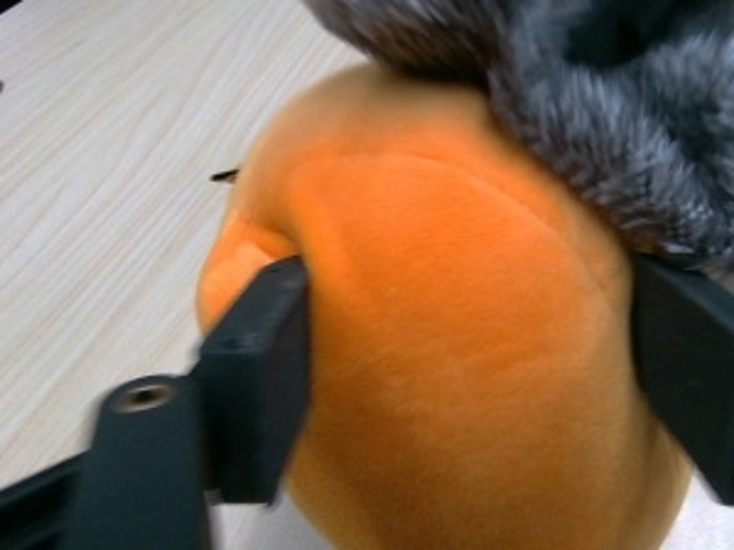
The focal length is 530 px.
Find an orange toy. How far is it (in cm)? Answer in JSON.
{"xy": [487, 443], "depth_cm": 7.7}
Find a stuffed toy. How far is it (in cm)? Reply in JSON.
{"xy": [465, 175], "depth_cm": 7.9}
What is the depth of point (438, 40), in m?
0.087
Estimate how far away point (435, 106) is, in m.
0.084
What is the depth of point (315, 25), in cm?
34.7
